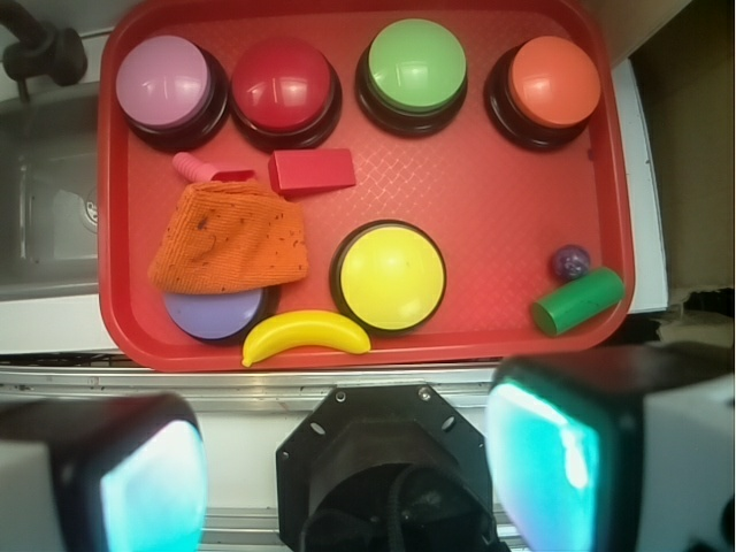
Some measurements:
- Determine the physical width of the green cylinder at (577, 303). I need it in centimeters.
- Around 3 cm, I'd say.
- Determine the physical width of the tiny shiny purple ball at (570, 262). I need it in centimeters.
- Around 3 cm, I'd say.
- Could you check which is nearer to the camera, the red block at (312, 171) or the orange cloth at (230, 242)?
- Looks like the orange cloth.
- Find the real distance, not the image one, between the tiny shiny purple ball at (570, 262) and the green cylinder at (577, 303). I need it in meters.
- My estimate is 0.03 m.
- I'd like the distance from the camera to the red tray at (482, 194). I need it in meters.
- That's 0.31 m.
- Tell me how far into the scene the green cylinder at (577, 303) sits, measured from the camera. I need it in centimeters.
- Looks like 27 cm.
